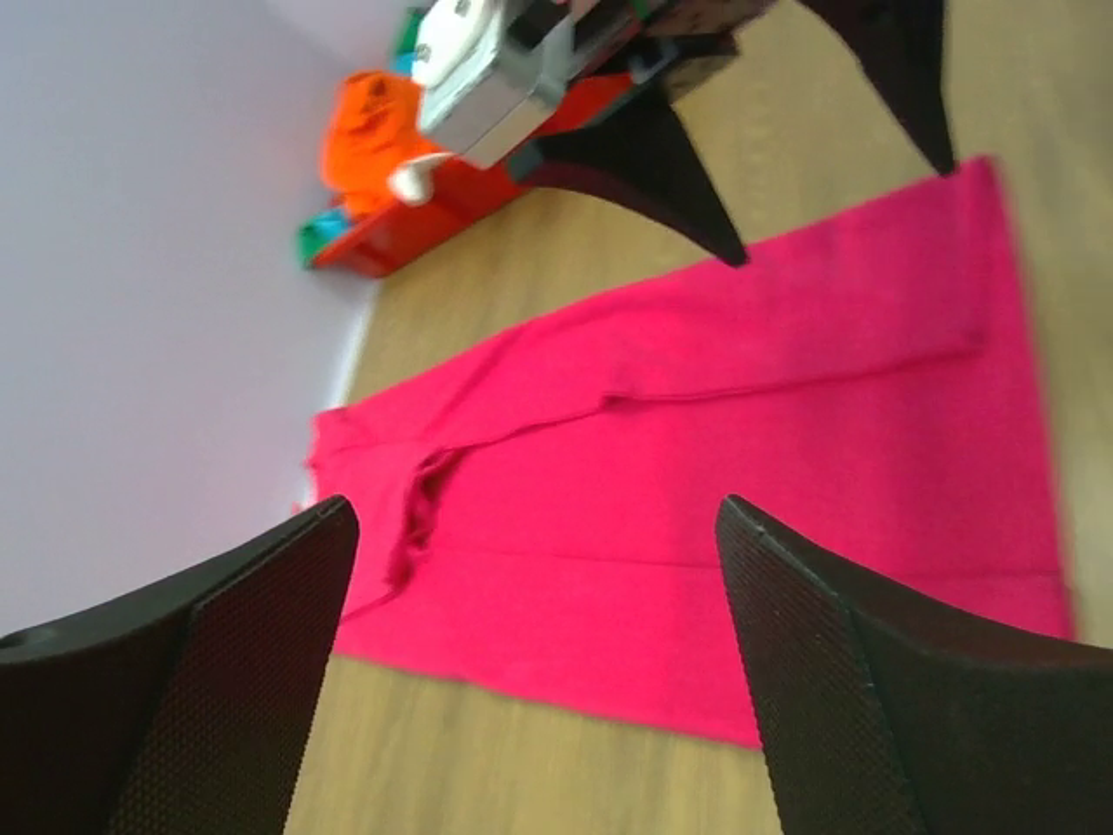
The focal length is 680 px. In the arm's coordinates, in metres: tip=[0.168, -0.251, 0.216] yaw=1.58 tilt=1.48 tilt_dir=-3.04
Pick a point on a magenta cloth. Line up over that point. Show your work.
Magenta cloth: pixel (840, 381)
Spot straight below the gripper: (900, 667)
Gap right in the image ≈ 0.007 m, ignoring height (the point only appears left of the landing spot because of the viewpoint)
Gap up in the image ≈ 0.137 m
Image right, in the arm's axes = (cos(yaw), sin(yaw)) = (cos(1.58), sin(1.58)) = (-0.009, 1.000)
Image up, in the arm's axes = (-sin(yaw), cos(yaw)) = (-1.000, -0.009)
Move = gap right × image right + gap up × image up = 0.007 × (-0.009, 1.000) + 0.137 × (-1.000, -0.009) = (-0.137, 0.006) m
Goal = tip + move = (0.168, -0.251) + (-0.137, 0.006) = (0.031, -0.245) m
Distance to move = √((-0.137)² + 0.006²) = 0.137 m
Already lined up (within 0.02 m)? 0.137 ≥ 0.02, so no
